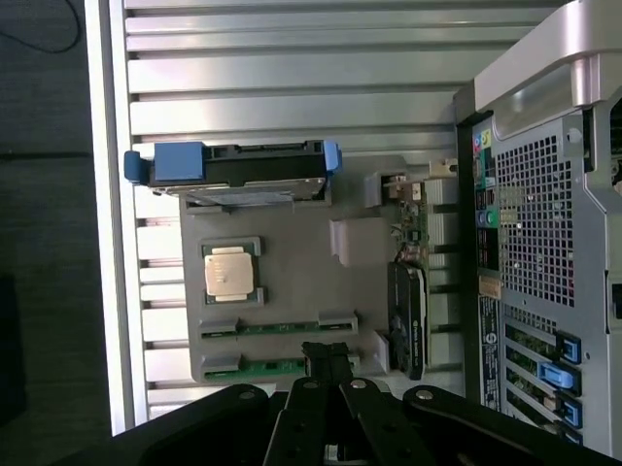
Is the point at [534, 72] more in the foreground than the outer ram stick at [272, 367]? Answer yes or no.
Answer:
yes
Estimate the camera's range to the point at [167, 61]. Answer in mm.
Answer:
365 mm
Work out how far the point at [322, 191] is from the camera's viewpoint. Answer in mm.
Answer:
327 mm
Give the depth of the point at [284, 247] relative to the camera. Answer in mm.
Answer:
364 mm
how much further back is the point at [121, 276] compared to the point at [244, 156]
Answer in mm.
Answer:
158 mm
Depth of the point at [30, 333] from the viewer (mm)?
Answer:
1215 mm
